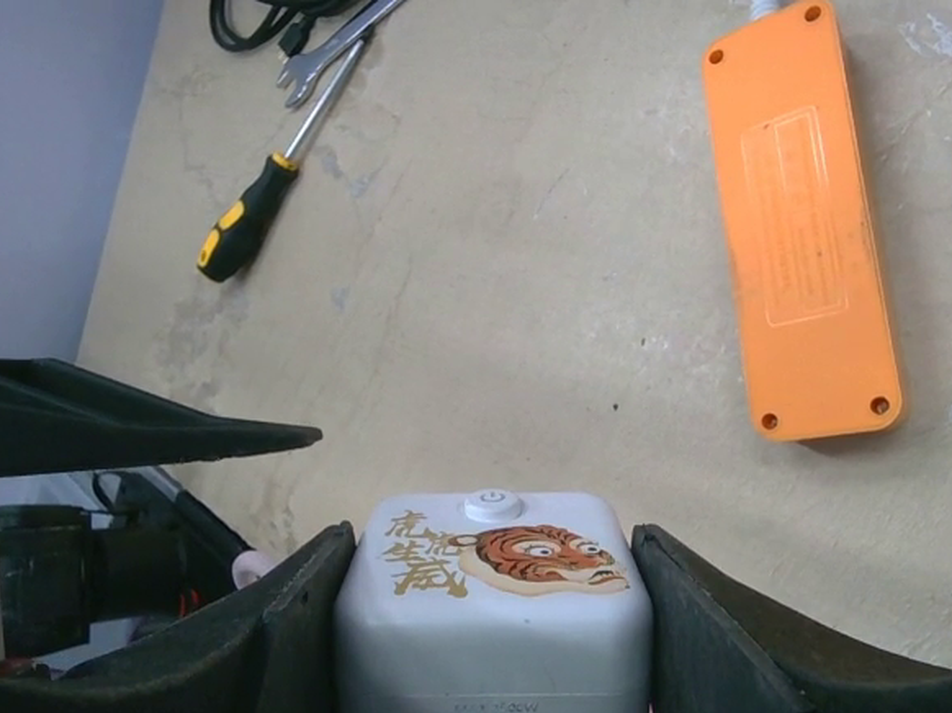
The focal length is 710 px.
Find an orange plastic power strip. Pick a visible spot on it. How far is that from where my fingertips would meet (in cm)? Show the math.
Where the fingertips would meet: at (496, 528), depth: about 14.8 cm
Orange plastic power strip: at (797, 221), depth: about 25.3 cm
Ahead = object depth - fingertip depth = 25.3 - 14.8 = 10.5 cm
Right of the fingertips: about 10.6 cm
Down from the fingertips: about -9.1 cm
Straight-line distance = sqrt(ahead^2 + right^2 + down^2) = sqrt(10.5^2 + 10.6^2 + (-9.1)^2) = 17.5 cm
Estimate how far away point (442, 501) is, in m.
0.141
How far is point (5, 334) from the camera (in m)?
0.631
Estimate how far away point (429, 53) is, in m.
0.413
